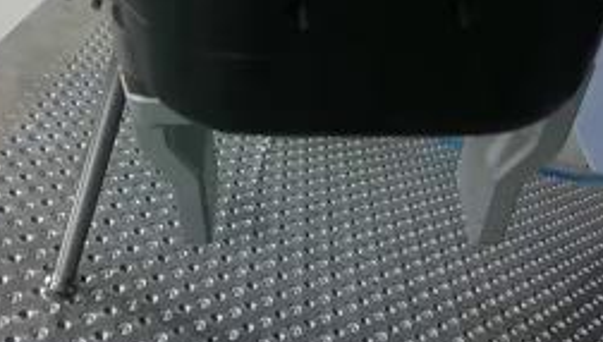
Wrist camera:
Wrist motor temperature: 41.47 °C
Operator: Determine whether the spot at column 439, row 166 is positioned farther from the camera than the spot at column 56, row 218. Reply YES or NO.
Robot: YES
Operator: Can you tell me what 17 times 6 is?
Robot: 17 times 6 is 102.
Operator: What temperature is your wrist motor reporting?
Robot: 41.47 °C
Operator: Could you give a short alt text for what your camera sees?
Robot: Open robot gripper above a dimpled metal surface
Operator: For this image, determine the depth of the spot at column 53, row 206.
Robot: 45.9 centimeters
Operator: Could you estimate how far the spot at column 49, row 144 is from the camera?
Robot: 51.5 centimeters
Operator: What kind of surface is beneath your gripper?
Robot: It's a grey metallic surface covered in rows of small holes or dimples.
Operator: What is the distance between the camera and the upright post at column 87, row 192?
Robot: 36.9 centimeters
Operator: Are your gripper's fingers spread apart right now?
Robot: Yes, there is a wide gap between my two fingers.
